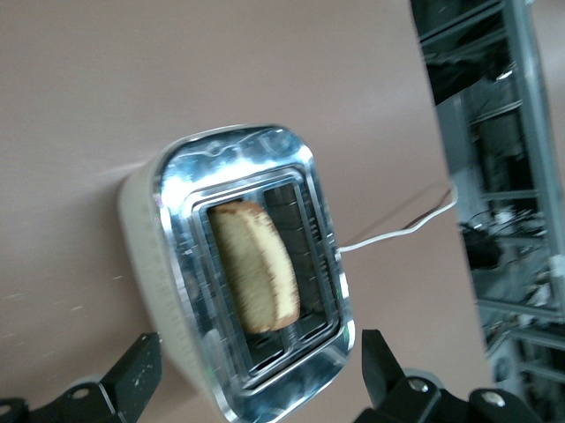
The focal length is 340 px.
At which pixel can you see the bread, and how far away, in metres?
(257, 278), 0.253 metres

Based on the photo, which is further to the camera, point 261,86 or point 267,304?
point 261,86

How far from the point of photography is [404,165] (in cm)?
68.0

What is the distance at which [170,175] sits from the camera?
0.24m

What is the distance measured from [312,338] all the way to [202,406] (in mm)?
221

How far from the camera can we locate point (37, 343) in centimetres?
33.8

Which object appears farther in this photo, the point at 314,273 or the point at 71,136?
the point at 71,136

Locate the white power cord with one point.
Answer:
[397,232]

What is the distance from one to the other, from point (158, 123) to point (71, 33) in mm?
125

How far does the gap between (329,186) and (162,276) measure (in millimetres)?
355

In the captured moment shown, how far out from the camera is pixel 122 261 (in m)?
0.38

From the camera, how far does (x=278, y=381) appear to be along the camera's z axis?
0.28 m

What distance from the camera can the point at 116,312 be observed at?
379 millimetres

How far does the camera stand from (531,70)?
3.637ft

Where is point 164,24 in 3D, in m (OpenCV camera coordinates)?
(-0.150, -0.236, 0.423)

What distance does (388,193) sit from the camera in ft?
2.13

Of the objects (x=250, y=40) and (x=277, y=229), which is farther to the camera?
(x=250, y=40)

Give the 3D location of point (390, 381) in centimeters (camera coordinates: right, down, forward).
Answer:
(3.5, 5.6, 11.3)

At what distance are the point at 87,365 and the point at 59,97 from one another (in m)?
0.29
